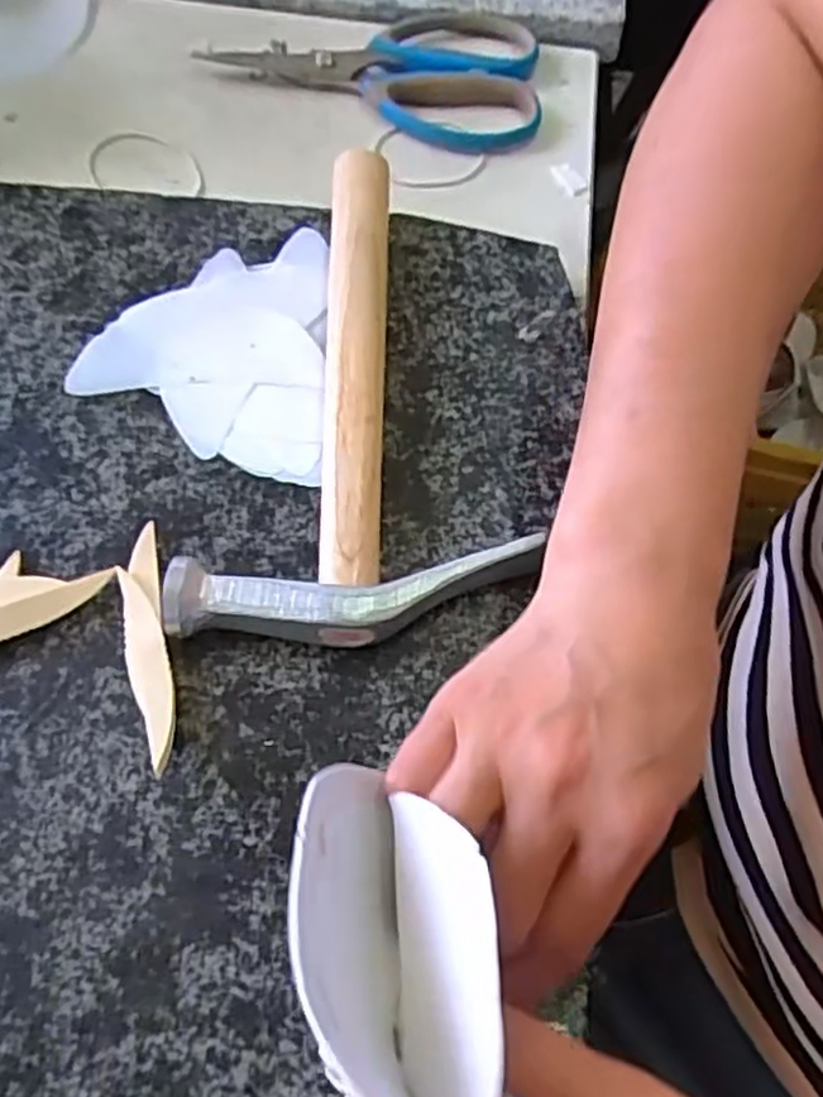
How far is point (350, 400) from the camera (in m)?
0.33
